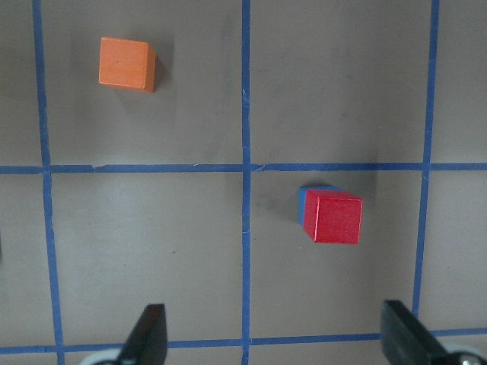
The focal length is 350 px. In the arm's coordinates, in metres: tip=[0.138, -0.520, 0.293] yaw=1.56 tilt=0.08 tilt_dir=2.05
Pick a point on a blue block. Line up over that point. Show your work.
Blue block: pixel (301, 203)
Going straight down, the gripper lands at: (238, 211)
Error right in the picture: about 0.077 m
Error up in the picture: about 0.011 m
Picture right, in the arm's axes = (cos(yaw), sin(yaw)) = (cos(1.56), sin(1.56)) = (0.011, 1.000)
Picture up, in the arm's axes = (-sin(yaw), cos(yaw)) = (-1.000, 0.011)
Move = error right * picture right + error up * picture up = 0.077 * (0.011, 1.000) + 0.011 * (-1.000, 0.011) = (-0.010, 0.077) m
Goal = tip + move = (0.138, -0.520) + (-0.010, 0.077) = (0.128, -0.443) m
Distance to move = sqrt((-0.010)^2 + 0.077^2) = 0.078 m
Already lined up (within 0.02 m)? 0.078 >= 0.02, so no
